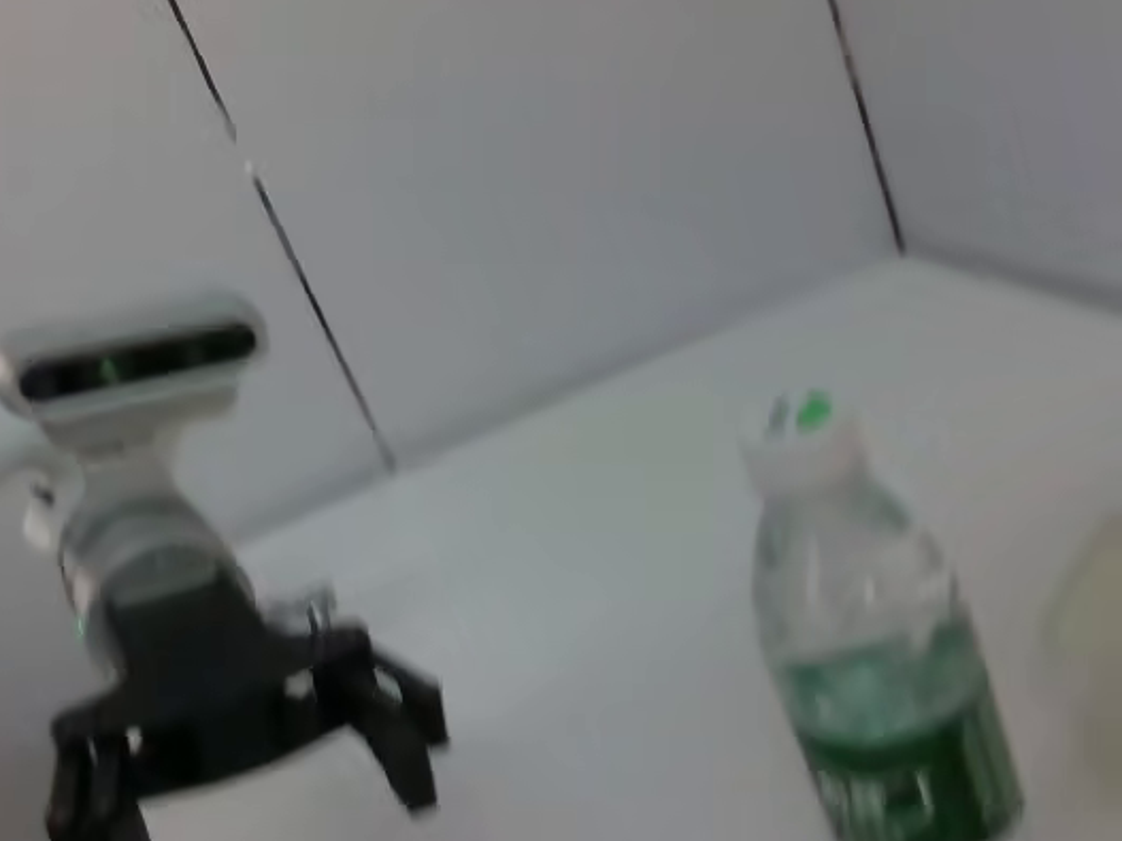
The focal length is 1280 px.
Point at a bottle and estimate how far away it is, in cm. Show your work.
Pixel: (863, 620)
Opposite edges: (773, 678), (965, 610)
Apparent size = √((965 - 773)² + (678 - 610)²) = 204 px
Real size ≈ 5.7 cm
Depth = focal length × real size / apparent size = 1280 × 5.7 / 204 = 35.8 cm
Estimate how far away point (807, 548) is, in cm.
36.6
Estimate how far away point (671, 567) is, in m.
0.663
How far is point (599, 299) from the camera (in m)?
0.918
